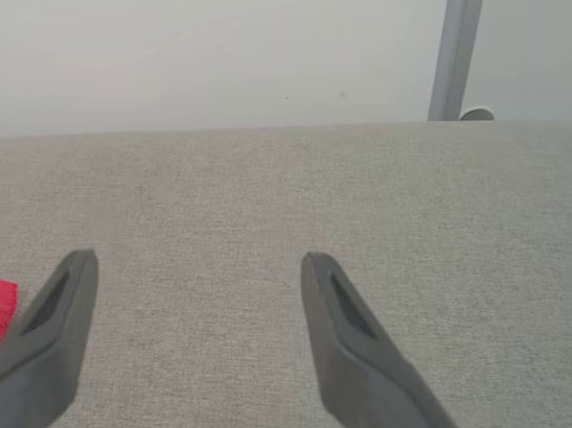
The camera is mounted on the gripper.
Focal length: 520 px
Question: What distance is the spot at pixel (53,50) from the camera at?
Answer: ~0.555 meters

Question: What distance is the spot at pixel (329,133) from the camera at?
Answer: ~0.445 meters

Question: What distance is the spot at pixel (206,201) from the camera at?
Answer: ~0.360 meters

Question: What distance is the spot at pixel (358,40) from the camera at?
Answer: ~0.580 meters

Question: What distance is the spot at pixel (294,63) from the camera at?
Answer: ~0.589 meters

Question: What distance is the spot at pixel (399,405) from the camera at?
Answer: ~0.075 meters

